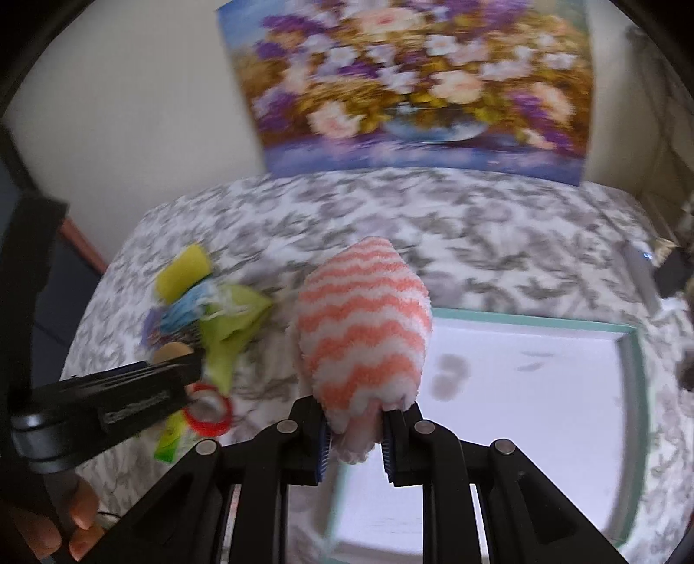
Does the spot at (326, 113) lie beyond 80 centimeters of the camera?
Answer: No
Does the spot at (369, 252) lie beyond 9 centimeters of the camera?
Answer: Yes
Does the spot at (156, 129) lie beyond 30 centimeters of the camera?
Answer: Yes
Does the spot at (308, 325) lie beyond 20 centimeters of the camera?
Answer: No
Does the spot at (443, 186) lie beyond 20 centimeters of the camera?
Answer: Yes
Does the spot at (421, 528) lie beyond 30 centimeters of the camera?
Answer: No
